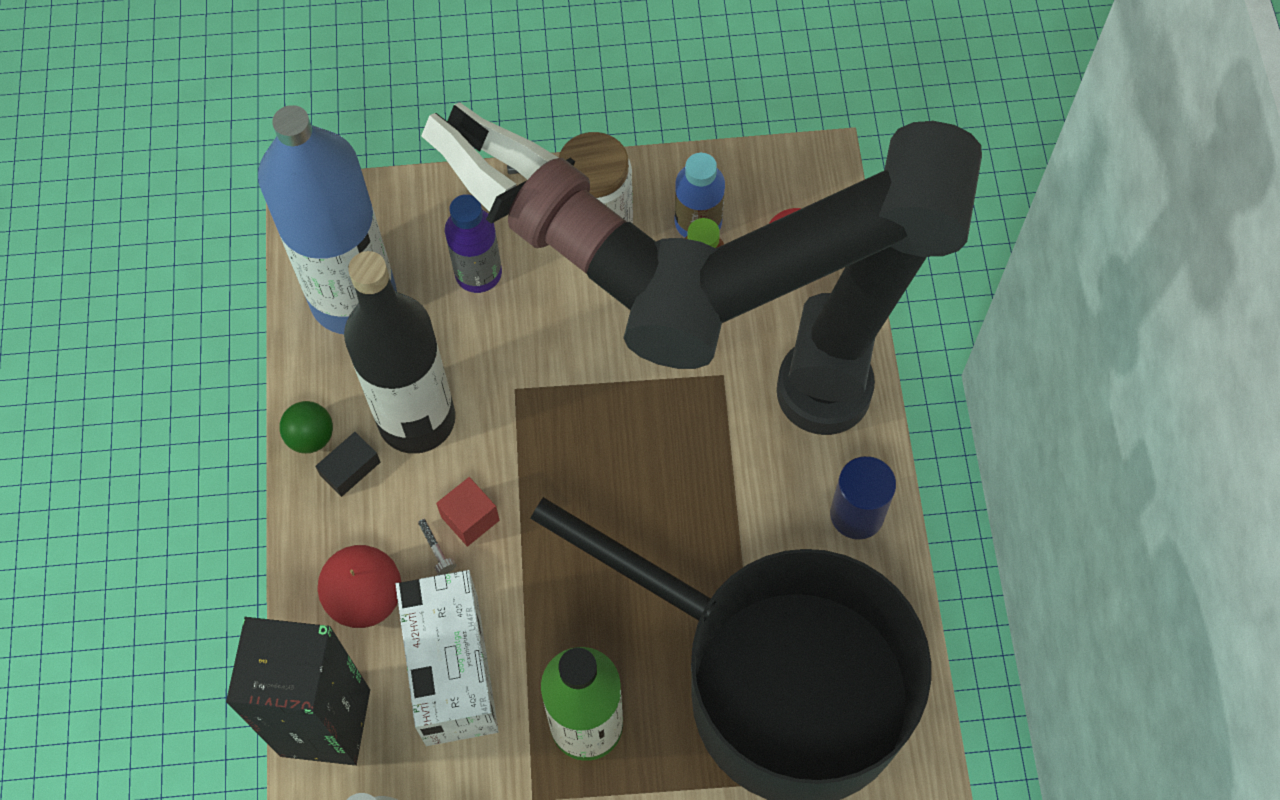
Measured side to side, is the bottle at pixel 472,245 larger than 0.066 ft? (yes/no)
Answer: yes
Distance from camera: which is greater, the bottle at pixel 472,245 or the box at pixel 299,690?
Answer: the bottle
Looking at this photo, what's the depth of the ball, in feet?
Answer: about 5.0 ft
